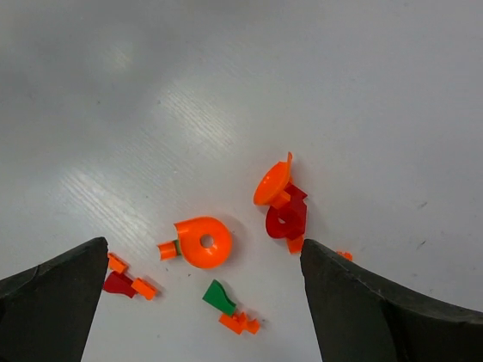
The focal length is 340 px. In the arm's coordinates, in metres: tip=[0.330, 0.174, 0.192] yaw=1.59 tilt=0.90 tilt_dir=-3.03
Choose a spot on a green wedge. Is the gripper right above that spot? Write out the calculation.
Green wedge: at (219, 297)
Spot straight below the gripper: (234, 227)
Offset right in the image ≈ -0.013 m
Offset up in the image ≈ -0.064 m
Image right, in the arm's axes = (cos(yaw), sin(yaw)) = (cos(1.59), sin(1.59)) = (-0.019, 1.000)
Image up, in the arm's axes = (-sin(yaw), cos(yaw)) = (-1.000, -0.019)
Move = offset right × image right + offset up × image up = -0.013 × (-0.019, 1.000) + (-0.064) × (-1.000, -0.019) = (0.064, -0.012) m
New position = tip + move = (0.330, 0.174) + (0.064, -0.012) = (0.394, 0.162) m
Length of the move = √(0.064² + (-0.012)²) = 0.065 m
Lined up (within 0.02 m)? 0.065 ≥ 0.02, so no
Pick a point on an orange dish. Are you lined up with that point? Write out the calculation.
Orange dish: at (272, 182)
Spot straight below the gripper: (234, 227)
Offset right in the image ≈ 0.037 m
Offset up in the image ≈ 0.043 m
Image right, in the arm's axes = (cos(yaw), sin(yaw)) = (cos(1.59), sin(1.59)) = (-0.019, 1.000)
Image up, in the arm's axes = (-sin(yaw), cos(yaw)) = (-1.000, -0.019)
Move = offset right × image right + offset up × image up = 0.037 × (-0.019, 1.000) + 0.043 × (-1.000, -0.019) = (-0.044, 0.036) m
New position = tip + move = (0.330, 0.174) + (-0.044, 0.036) = (0.286, 0.210) m
Length of the move = √((-0.044)² + 0.036²) = 0.057 m
Lined up (within 0.02 m)? 0.057 ≥ 0.02, so no
